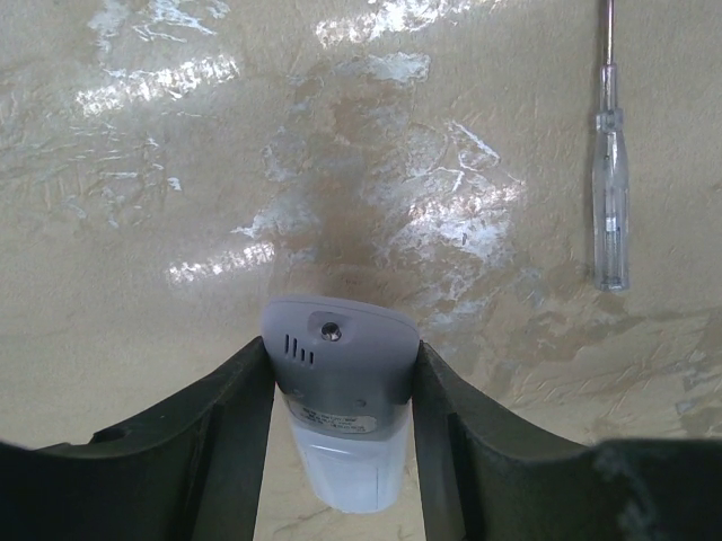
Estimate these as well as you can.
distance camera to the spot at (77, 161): 15.9 cm.
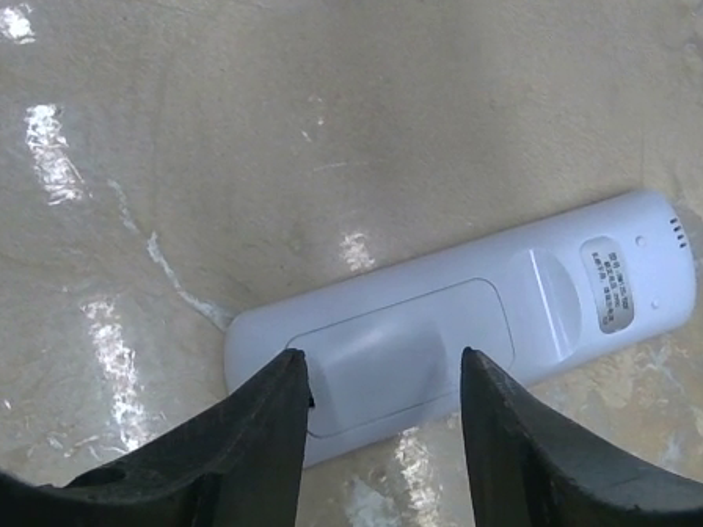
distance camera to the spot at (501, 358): 16.8 cm.
